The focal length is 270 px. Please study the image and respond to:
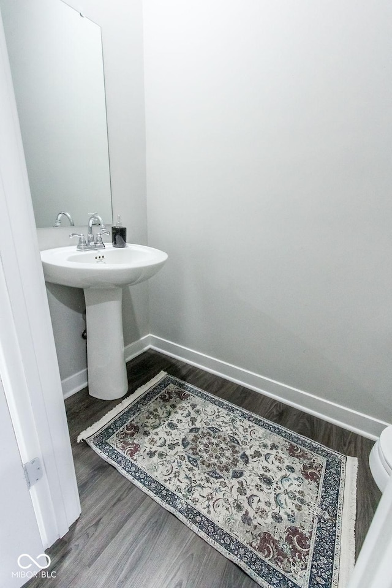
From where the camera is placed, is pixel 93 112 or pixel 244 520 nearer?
pixel 244 520

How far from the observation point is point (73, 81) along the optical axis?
51.1 inches

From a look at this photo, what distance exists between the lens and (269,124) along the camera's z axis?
1290mm

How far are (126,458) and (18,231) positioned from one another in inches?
40.7

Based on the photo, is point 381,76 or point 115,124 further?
point 115,124

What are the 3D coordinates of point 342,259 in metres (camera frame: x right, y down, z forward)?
(0.68, -0.16, 1.27)

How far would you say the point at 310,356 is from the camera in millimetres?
1449

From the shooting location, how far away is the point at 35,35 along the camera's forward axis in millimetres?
1146

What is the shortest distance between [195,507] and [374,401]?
0.97 metres

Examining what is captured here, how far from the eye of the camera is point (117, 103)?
58.5 inches

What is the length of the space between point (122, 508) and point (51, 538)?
234 millimetres

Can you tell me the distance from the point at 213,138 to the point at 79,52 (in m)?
0.74

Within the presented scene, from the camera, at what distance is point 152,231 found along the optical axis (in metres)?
1.84

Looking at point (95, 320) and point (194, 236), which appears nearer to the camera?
point (95, 320)

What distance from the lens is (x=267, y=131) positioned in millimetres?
1303

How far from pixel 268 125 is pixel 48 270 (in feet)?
3.93

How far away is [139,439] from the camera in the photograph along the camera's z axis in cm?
129

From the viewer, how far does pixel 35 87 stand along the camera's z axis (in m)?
1.18

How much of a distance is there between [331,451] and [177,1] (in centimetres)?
237

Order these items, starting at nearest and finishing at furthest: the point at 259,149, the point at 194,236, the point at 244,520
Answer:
the point at 244,520 < the point at 259,149 < the point at 194,236

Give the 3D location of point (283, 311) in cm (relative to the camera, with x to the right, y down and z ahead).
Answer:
(48, 9, 147)

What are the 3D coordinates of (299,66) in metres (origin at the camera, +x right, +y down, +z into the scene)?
(0.45, -0.98, 1.17)

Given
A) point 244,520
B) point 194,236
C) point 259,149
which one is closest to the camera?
point 244,520
